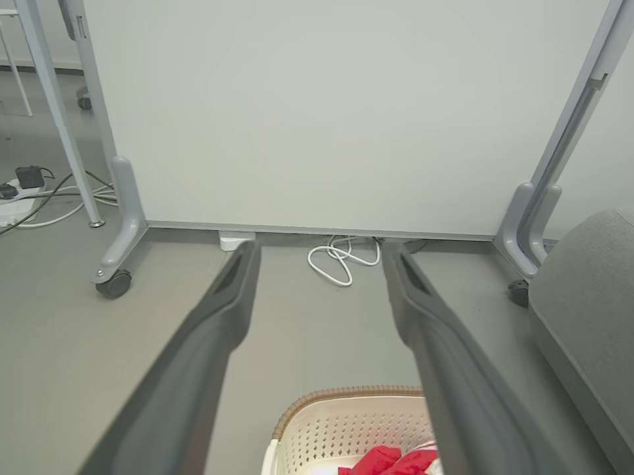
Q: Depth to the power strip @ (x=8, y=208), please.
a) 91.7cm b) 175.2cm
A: a
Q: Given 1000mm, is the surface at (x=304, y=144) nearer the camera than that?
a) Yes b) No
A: a
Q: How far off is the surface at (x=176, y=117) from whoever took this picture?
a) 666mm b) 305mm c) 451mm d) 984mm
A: a
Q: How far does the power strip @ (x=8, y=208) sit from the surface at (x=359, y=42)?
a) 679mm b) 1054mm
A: b
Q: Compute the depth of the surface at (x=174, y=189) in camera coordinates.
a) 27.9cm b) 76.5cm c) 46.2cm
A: b
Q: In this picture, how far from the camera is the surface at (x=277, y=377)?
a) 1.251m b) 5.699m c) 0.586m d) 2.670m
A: c
